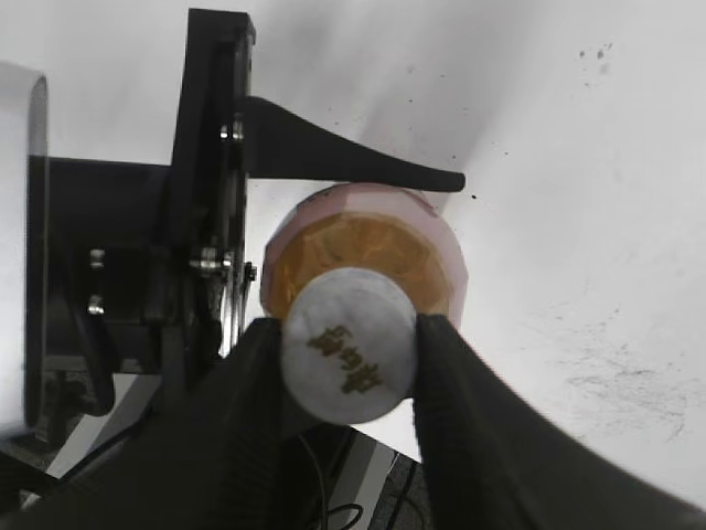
Operator: Locate a round grey-white cap with one point. Answer n/a if you can't see it.
Robot: (350, 346)
